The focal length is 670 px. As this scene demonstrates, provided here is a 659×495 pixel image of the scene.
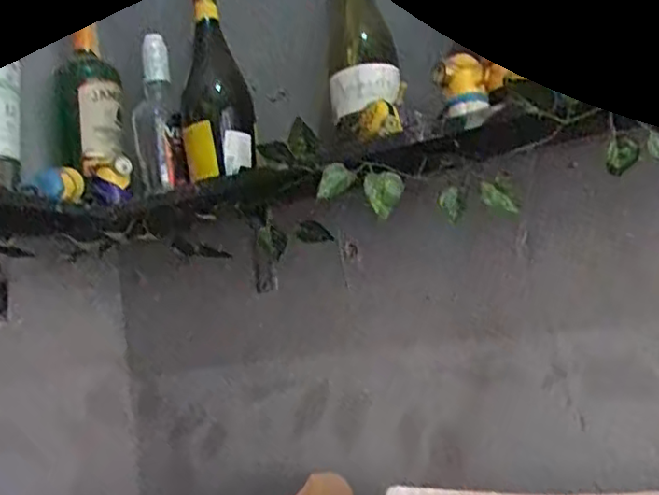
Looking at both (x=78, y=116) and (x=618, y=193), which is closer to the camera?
(x=618, y=193)

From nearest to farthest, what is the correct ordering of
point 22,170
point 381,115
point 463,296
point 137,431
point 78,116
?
point 381,115 → point 463,296 → point 22,170 → point 78,116 → point 137,431

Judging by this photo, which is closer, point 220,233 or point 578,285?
point 578,285

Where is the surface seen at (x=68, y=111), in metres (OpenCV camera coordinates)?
(-0.358, -0.186, 0.921)

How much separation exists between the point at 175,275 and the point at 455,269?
368 mm

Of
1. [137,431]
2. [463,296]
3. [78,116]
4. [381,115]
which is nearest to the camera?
[381,115]

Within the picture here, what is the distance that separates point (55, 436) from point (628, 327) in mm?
831

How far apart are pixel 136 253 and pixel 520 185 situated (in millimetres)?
483

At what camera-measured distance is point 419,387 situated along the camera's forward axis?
2.603 feet

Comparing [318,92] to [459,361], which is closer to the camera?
[459,361]

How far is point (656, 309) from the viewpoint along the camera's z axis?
691mm

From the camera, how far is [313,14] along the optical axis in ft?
2.908

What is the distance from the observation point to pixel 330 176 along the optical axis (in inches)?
24.94

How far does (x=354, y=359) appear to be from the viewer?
0.827 metres

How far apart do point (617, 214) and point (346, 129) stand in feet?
0.973

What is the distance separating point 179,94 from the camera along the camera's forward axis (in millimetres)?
861

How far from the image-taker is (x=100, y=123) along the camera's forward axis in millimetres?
932

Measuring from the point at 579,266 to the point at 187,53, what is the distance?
547 millimetres

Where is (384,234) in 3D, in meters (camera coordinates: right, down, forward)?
(0.063, -0.015, 0.774)

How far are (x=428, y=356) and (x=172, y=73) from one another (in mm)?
488

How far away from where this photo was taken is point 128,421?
1.011 meters

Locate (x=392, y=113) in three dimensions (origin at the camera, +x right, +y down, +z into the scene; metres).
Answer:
(0.063, -0.135, 0.674)

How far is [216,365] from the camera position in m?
0.918
